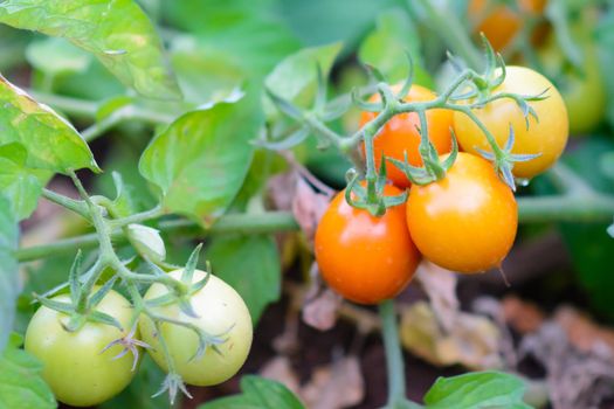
is the green tomato on vine at [209, 320] thinner than 5cm across
Answer:
Yes
Estimate how far from the lens the green tomato on vine at [209, 320] is.
Answer:
About 37.0cm
What depth does the camera see the cluster of tomato at [446, 202] at?
Answer:
About 38.2cm
how long is the thing, the cluster of tomato at [446, 202]
Answer:
About 9.0cm
